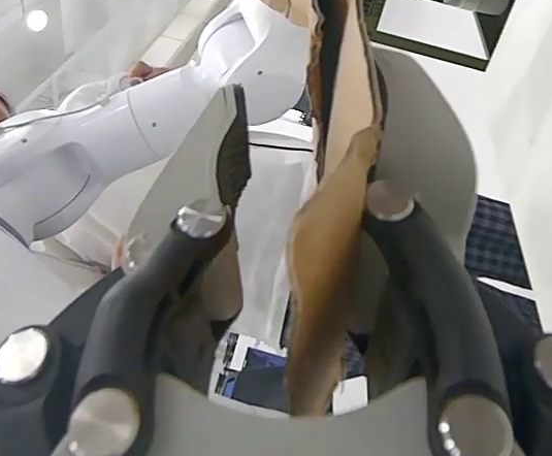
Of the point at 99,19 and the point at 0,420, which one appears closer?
the point at 0,420

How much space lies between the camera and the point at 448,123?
4.16 inches

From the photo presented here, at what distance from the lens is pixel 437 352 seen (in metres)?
0.07

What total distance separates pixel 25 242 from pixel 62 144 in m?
0.10

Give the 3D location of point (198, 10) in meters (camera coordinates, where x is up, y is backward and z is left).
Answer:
(2.810, -6.141, 1.081)

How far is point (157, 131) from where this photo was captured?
0.52 metres

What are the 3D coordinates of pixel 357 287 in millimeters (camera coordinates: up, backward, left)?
(-11, -100, -15)

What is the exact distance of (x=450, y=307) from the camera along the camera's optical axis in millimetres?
76

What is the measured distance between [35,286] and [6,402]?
15.79 inches

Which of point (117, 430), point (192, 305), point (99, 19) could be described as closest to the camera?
point (117, 430)

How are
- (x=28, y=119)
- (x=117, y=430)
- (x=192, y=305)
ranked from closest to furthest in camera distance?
(x=117, y=430), (x=192, y=305), (x=28, y=119)

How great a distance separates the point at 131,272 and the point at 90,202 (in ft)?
1.74

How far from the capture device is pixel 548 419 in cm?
6.8

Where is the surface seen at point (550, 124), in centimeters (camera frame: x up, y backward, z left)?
(8.9, -42.5, -25.2)

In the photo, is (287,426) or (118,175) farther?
(118,175)

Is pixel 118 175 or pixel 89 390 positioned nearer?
pixel 89 390

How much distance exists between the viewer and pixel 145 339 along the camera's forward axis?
0.08 meters

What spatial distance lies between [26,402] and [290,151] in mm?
718

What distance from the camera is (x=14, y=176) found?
530 mm

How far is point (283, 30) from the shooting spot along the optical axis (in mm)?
425

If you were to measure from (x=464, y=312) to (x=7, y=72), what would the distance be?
5326mm

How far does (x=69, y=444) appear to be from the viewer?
0.06 meters

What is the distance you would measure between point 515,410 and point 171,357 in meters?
0.05
